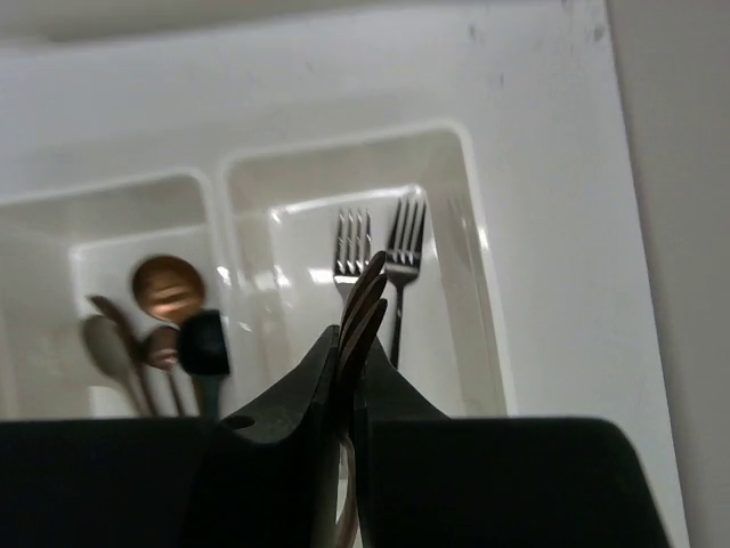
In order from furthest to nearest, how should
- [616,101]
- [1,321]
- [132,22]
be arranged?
[616,101] → [132,22] → [1,321]

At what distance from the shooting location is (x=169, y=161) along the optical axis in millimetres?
333

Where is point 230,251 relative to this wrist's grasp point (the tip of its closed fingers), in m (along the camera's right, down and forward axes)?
(-0.068, -0.033, 0.092)

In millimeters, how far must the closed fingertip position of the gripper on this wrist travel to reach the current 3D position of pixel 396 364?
184

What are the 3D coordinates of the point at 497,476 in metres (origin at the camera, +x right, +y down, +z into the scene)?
(0.009, 0.014, 0.031)

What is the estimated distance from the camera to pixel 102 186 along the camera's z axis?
23.9 centimetres

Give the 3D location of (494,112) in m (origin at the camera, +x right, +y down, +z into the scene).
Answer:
(0.099, -0.128, 0.348)

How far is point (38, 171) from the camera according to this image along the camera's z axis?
328 millimetres

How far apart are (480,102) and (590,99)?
0.290ft

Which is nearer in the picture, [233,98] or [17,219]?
[17,219]

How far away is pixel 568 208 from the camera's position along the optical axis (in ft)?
1.141

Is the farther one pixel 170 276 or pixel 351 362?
pixel 170 276

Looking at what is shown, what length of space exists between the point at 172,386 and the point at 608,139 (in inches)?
14.92

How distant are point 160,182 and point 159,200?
0.027 meters

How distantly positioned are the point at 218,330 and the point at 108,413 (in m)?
0.110

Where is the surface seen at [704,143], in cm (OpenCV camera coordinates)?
(21.8, -8.7, 28.8)

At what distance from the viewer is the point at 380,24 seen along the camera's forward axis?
0.347 metres

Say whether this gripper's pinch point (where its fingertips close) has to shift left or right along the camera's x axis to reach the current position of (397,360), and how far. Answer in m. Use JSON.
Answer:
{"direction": "right", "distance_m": 0.027}

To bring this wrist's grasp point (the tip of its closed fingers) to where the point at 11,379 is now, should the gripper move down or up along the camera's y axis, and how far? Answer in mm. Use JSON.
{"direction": "down", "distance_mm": 39}

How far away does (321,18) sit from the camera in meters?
0.346

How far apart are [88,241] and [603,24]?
0.428 meters

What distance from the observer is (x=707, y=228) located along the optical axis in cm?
29.5

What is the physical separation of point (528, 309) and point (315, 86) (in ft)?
0.771

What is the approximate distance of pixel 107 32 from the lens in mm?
337

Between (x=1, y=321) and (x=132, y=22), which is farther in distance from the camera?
(x=132, y=22)

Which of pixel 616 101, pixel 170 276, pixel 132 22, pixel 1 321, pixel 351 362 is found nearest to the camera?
pixel 351 362

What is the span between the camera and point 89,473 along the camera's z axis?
3.1 centimetres
